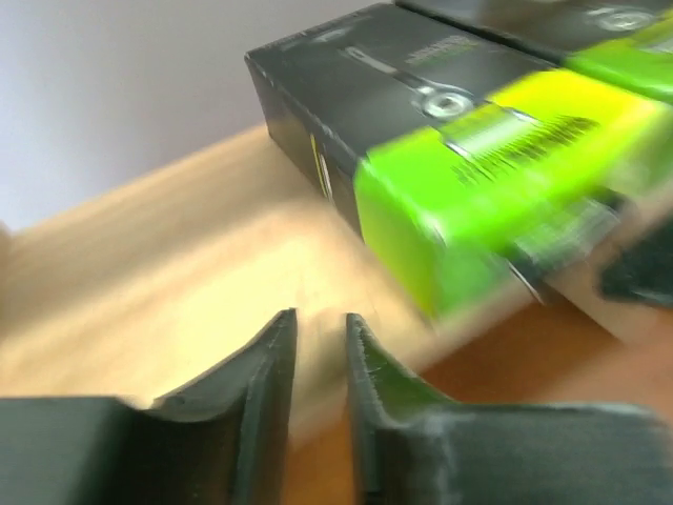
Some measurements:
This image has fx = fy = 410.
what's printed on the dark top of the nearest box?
there's a picture of a silvery tool that looks like a wrench, with some small lettering beside it.
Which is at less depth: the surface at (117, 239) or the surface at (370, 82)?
the surface at (370, 82)
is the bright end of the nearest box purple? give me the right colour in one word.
green
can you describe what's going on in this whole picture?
a dark gripper is reaching toward a pale wooden-looking surface that has black and bright green boxes on it. there's a plain grey background behind, and a brownish-orange area below the edge. the picture is a bit blurry, especially on the right.
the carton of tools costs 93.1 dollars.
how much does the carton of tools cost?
the carton of tools costs 93.1 dollars.
